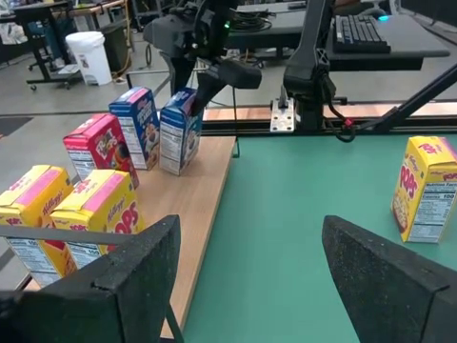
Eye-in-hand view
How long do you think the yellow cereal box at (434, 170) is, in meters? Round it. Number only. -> 0.14
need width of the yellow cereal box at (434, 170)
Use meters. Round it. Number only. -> 0.07
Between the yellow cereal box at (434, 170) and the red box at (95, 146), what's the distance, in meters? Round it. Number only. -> 0.41
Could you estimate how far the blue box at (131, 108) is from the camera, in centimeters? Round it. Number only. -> 47
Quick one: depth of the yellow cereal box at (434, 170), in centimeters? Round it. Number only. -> 34
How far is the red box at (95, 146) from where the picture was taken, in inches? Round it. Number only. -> 16
